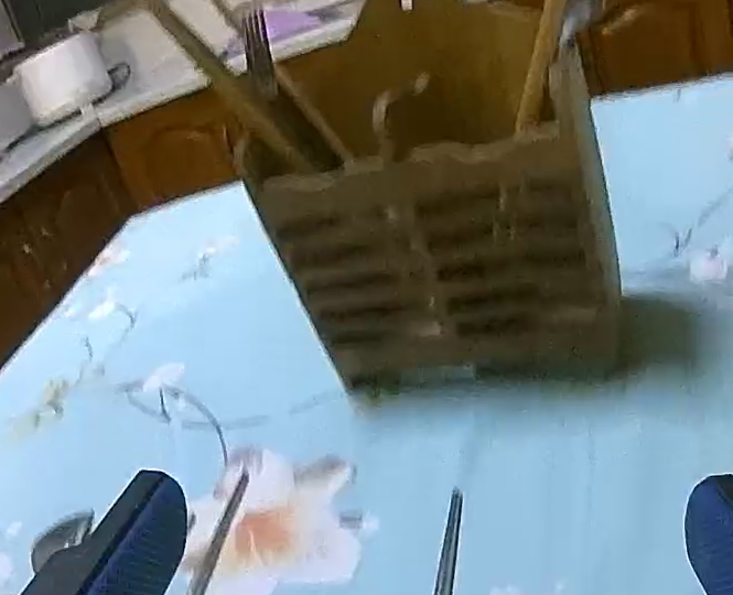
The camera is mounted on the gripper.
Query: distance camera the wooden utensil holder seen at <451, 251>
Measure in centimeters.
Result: Around 28.4 cm
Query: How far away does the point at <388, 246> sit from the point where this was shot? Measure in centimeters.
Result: Around 29.2 cm
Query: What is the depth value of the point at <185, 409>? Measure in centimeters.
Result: Around 38.7 cm
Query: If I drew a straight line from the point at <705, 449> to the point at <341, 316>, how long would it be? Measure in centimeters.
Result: Around 17.6 cm
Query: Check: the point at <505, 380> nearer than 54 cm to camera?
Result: Yes
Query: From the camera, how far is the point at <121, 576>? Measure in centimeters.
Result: Around 8.6 cm
